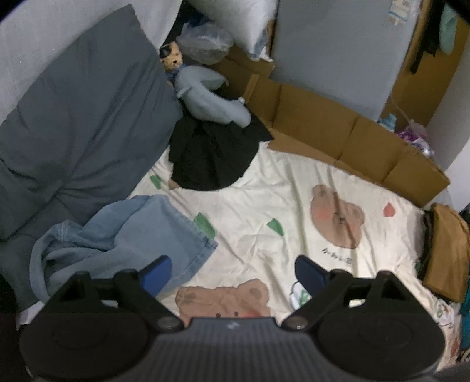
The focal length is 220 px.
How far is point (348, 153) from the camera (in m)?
0.685
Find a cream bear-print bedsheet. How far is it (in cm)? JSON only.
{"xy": [291, 206], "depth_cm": 58.1}
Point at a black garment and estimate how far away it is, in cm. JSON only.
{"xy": [209, 154], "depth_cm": 58.4}
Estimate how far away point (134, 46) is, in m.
0.385
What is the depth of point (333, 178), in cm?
64.8
